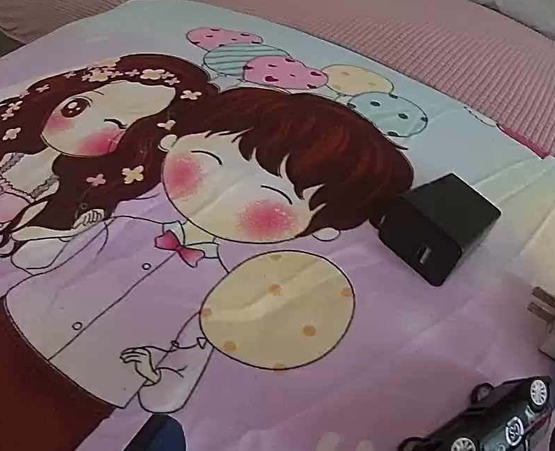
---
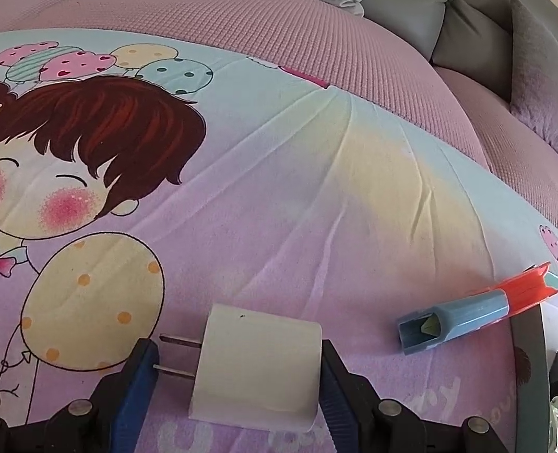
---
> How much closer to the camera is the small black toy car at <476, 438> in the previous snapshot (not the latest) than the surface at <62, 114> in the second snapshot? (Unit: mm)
43 millimeters
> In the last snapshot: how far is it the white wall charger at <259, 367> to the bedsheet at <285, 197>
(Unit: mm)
roughly 97 millimeters
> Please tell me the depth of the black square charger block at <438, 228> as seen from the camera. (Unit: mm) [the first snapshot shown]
roughly 182 millimeters
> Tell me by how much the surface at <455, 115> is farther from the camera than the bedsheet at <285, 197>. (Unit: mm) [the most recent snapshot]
roughly 231 millimeters
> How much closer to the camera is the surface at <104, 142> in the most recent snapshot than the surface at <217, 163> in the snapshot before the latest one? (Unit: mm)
81 millimeters
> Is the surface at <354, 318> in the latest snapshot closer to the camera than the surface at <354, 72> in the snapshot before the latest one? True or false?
true
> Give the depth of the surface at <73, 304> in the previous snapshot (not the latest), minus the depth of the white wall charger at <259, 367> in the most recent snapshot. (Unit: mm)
78 millimeters
